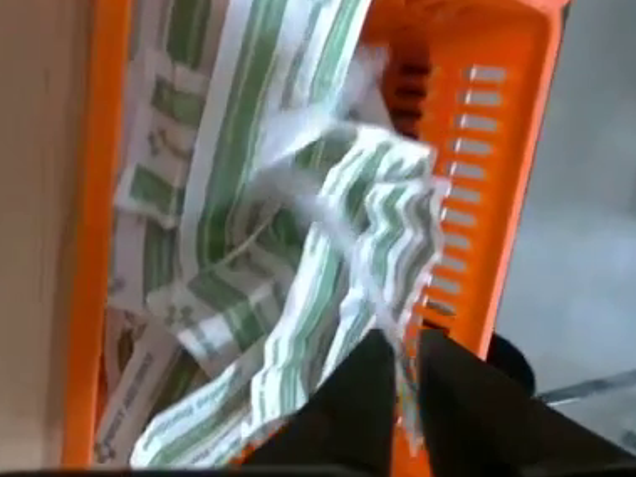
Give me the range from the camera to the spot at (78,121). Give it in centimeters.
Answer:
13.3 centimeters
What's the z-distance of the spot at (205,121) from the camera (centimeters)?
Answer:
10.1 centimeters
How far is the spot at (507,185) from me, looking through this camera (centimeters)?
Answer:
14.8 centimeters
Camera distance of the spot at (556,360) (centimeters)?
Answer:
201.0 centimeters
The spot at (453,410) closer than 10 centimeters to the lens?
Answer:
yes
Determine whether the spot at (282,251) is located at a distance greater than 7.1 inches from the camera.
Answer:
no
